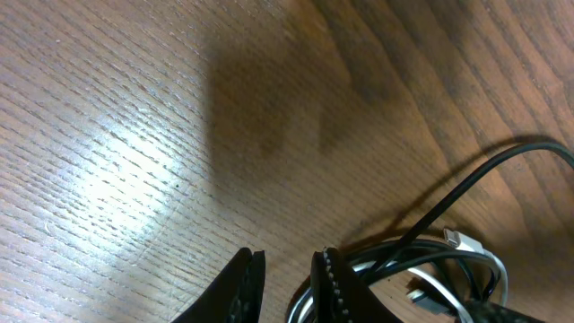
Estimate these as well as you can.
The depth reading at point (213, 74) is 112 millimetres.
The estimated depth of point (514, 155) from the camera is 152 millimetres.
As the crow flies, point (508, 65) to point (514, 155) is 47 millimetres.
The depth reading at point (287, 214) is 137 millimetres.
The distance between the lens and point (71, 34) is 99 millimetres.
